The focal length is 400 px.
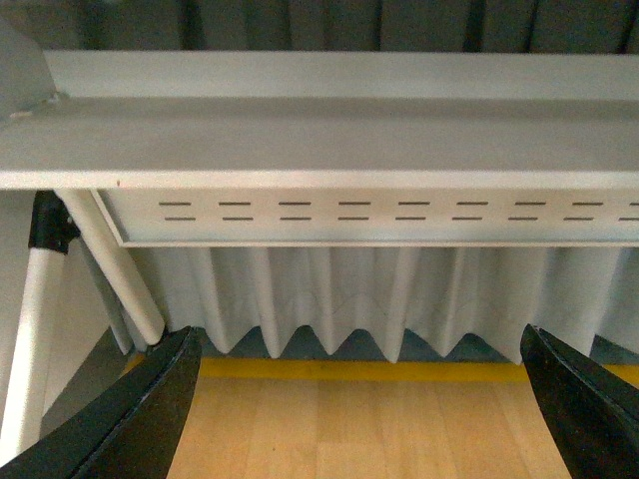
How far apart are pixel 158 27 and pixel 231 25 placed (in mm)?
92

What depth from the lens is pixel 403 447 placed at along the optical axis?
670 mm

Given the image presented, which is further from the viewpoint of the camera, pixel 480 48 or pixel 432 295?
pixel 432 295

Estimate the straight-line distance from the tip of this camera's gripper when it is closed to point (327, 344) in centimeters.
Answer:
72.3

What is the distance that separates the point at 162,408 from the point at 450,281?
27.27 inches

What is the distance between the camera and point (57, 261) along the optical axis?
0.578m

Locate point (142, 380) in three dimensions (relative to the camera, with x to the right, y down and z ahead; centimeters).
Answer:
(-3.4, 2.6, 7.7)

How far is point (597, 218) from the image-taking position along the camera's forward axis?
0.656 meters

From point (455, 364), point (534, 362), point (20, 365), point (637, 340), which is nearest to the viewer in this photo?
point (534, 362)

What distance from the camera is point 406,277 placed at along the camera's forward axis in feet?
2.259

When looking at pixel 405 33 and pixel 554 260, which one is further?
pixel 554 260

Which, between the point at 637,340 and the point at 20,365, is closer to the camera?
the point at 20,365

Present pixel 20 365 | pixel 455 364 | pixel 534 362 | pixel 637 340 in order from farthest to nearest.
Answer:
pixel 455 364 → pixel 637 340 → pixel 20 365 → pixel 534 362

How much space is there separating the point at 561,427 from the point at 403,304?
62.5cm

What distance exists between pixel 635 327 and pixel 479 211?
31.4cm

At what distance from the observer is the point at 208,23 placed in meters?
0.507

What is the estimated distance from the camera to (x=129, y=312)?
64.3cm

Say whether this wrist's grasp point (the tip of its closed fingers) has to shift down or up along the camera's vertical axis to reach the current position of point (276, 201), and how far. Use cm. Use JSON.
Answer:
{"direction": "up", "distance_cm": 9.0}

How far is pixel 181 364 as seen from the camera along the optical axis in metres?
0.087

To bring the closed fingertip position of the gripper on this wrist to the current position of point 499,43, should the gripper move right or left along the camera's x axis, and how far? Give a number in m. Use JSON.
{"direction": "right", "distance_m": 0.229}

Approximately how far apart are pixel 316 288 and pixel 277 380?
191mm

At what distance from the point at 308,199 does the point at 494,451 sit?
20.80 inches

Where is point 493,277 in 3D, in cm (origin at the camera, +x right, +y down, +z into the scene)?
(31.6, 5.9, 72.0)

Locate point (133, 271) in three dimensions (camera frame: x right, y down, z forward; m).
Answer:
(-0.289, 0.042, 0.618)

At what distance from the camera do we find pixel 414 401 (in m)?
0.727

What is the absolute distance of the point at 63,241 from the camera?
0.633 meters

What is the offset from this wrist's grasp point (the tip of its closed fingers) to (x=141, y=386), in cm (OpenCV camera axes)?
(-4.3, 0.6, -2.6)
